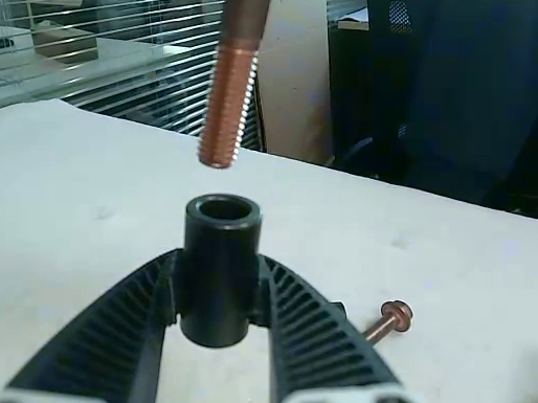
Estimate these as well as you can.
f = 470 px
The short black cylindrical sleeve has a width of 2 cm.
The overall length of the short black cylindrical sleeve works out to 4 cm.
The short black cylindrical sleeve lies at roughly 12 cm from the camera.
